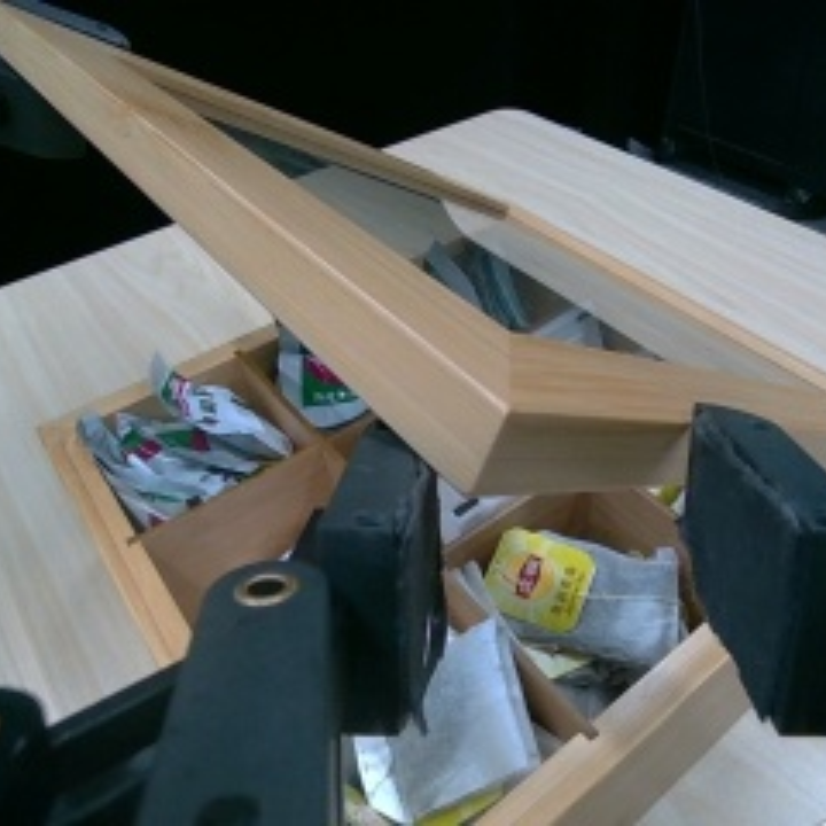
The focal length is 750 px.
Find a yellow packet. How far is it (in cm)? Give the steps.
Location: (542, 569)
Edge pixels: (489, 563), (583, 594)
Apparent span = √((583 - 489)² + (594 - 563)²) = 99 px
Actual span ≈ 3.2 cm
Depth = focal length · actual span / apparent span = 750 · 3.2 / 99 = 24.2 cm
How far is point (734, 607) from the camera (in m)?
0.08
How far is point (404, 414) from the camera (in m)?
0.09
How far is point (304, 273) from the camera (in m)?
0.10
